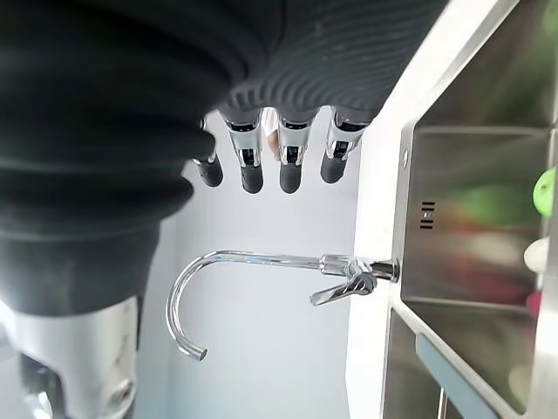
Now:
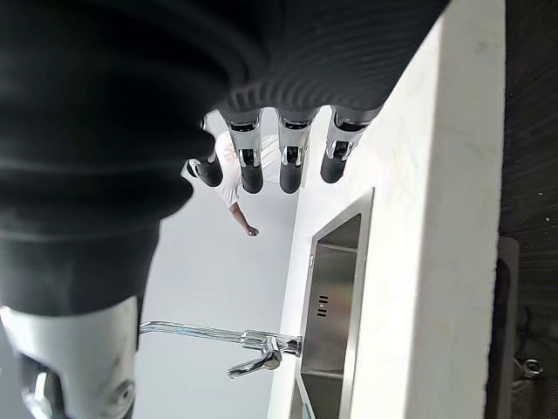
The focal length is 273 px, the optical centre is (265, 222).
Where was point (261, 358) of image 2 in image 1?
[347, 283]
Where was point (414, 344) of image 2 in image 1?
out of view
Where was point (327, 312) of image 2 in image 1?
[434, 223]
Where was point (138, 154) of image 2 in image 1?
on the gripper
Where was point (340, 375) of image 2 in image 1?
[456, 301]
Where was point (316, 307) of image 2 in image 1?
[417, 218]
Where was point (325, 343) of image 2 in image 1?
[434, 263]
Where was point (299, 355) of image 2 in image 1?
[396, 281]
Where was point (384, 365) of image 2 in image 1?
out of view
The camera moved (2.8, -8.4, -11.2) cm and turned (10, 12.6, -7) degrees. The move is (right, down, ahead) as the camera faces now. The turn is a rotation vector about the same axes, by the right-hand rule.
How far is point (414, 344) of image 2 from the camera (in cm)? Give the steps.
Same point in image 1: out of view, so can't triangulate
Estimated depth ≈ 20.4 cm
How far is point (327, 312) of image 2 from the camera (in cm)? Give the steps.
Same point in image 1: (434, 223)
Lens distortion: small
With the camera's turn undone = (434, 223) rotated by (-10, -12.6, 7) degrees = (358, 284)
Shift in x = 358 − 327 = 31 px
Pixels from centre = 358 − 265 = 93 px
Depth = (focal length × move right − pixels from centre × move ahead) ÷ shift = (273 × 2.8 − 93 × (-11.2)) ÷ 31 = (764.4 − (-1041.6)) ÷ 31 = 1806 ÷ 31 = 58.3 cm
